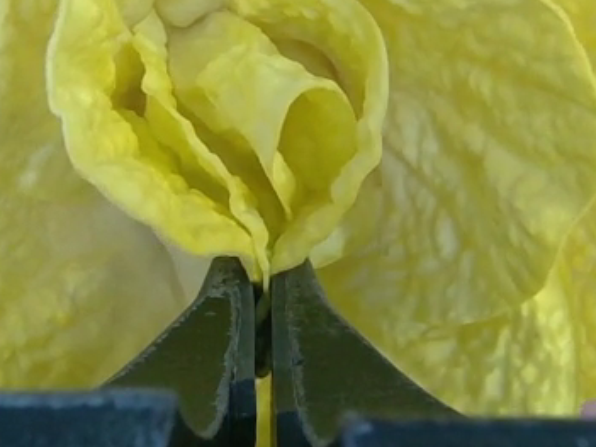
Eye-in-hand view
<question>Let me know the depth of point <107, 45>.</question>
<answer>11.8 cm</answer>
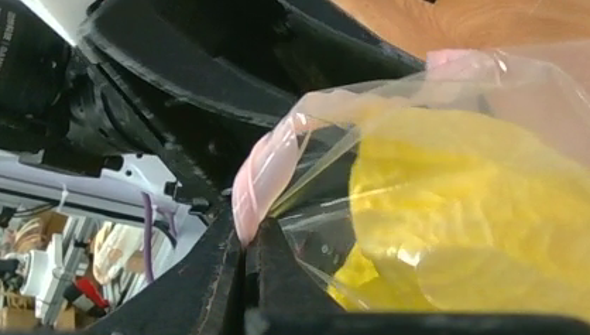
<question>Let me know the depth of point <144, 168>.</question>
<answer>51.0 cm</answer>
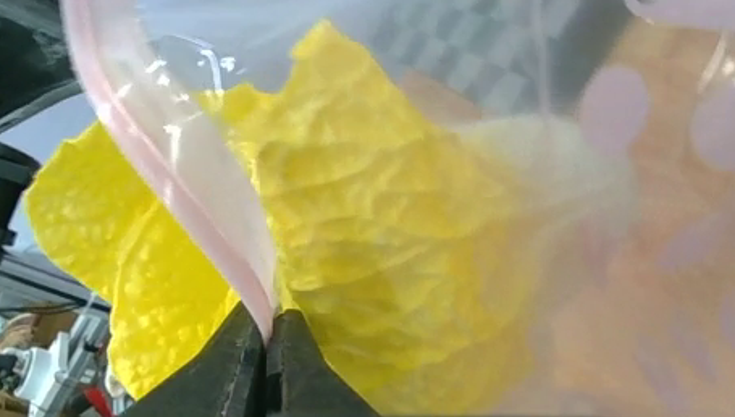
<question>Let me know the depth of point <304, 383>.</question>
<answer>9.7 cm</answer>
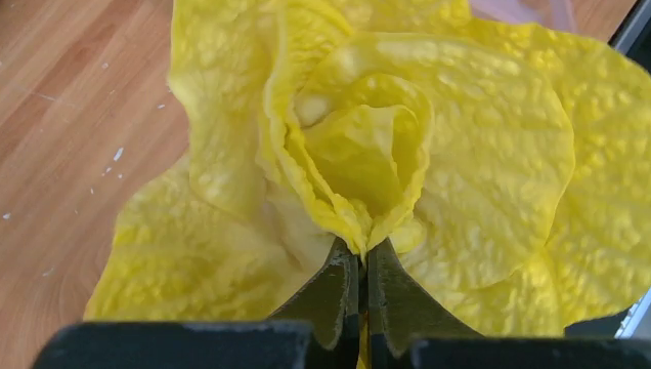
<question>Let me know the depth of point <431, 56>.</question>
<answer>12.0 cm</answer>
